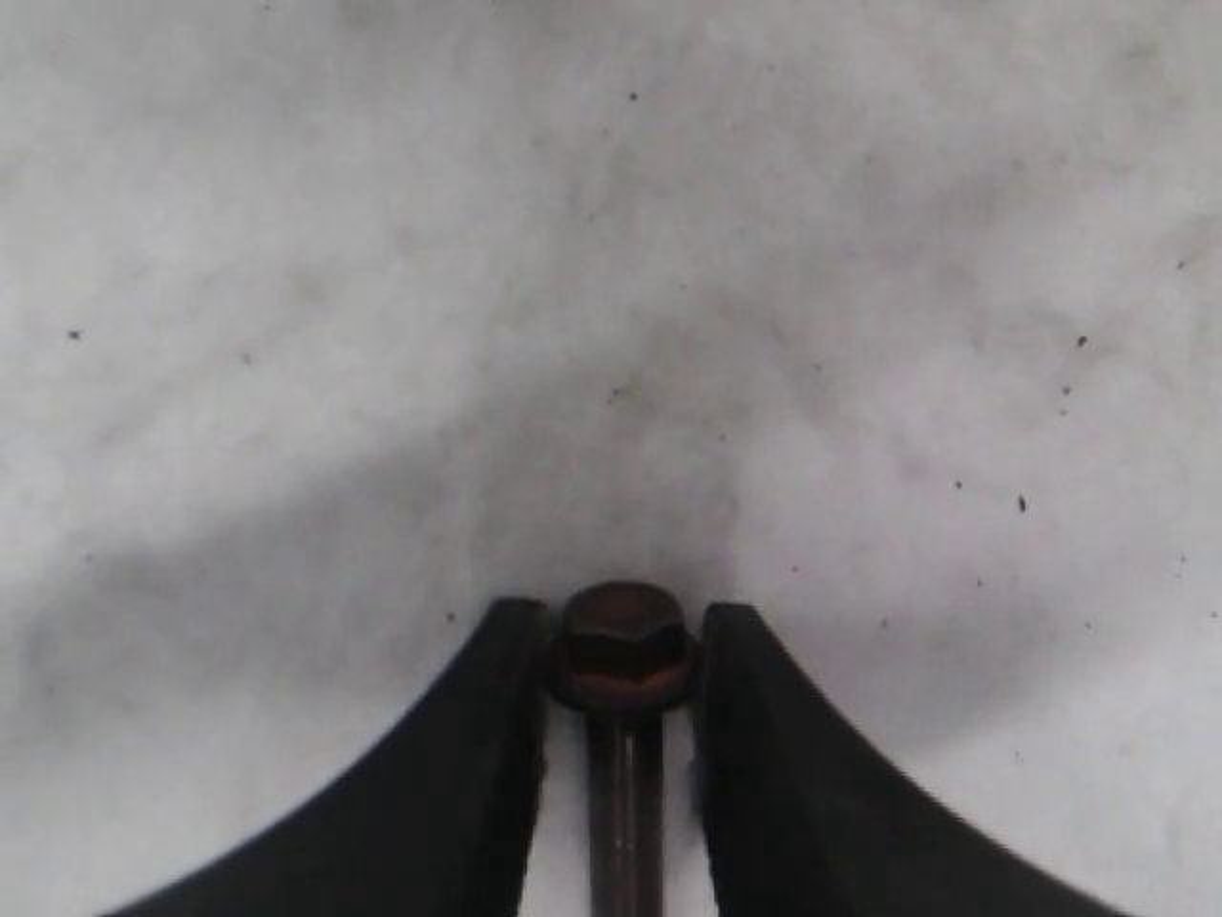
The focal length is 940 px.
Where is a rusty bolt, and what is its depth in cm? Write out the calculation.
Pixel: (625, 648)
Edges: (554, 648), (694, 648)
Size in the image = 694 − 554 = 140 px
True size ≈ 1.7 cm
Depth = focal length × true size ÷ size in the image = 940 × 1.7 ÷ 140 = 11.4 cm
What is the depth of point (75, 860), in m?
0.115
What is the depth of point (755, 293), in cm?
11.6
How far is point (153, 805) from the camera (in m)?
0.115
